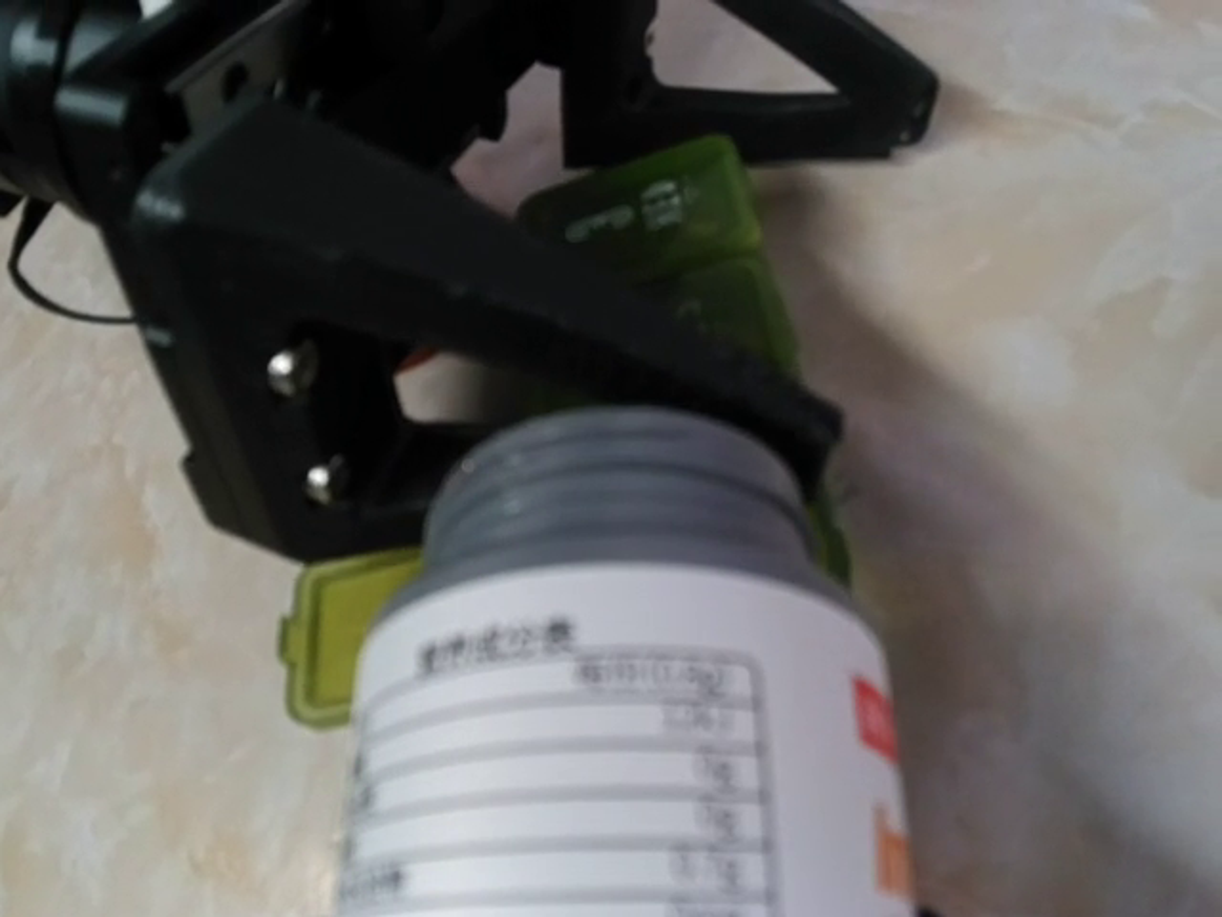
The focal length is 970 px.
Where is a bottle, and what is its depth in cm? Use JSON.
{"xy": [625, 707], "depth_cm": 6.7}
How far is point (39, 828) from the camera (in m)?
0.18
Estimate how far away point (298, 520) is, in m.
0.13
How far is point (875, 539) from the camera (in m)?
0.14
